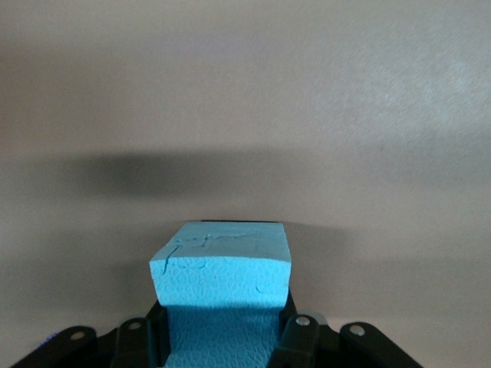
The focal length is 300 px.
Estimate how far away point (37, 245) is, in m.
0.213
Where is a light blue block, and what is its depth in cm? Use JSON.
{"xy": [220, 274], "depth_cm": 11.9}
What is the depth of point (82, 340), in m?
0.102
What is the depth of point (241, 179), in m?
0.182
